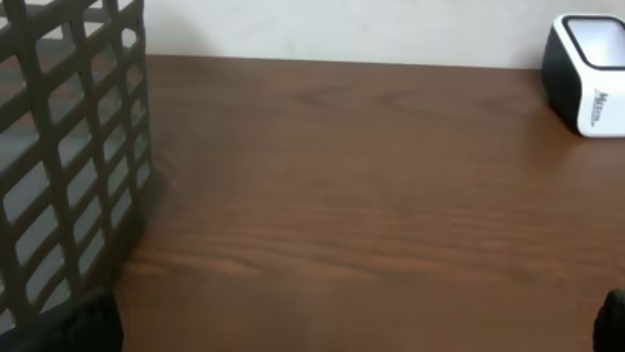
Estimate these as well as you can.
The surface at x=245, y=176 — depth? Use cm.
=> 41.7 cm.
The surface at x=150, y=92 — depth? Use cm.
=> 54.5 cm.
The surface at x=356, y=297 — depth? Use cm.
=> 31.3 cm.
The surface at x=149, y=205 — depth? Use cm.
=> 38.9 cm.
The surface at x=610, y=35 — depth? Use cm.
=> 47.4 cm.
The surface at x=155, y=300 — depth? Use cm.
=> 31.5 cm.
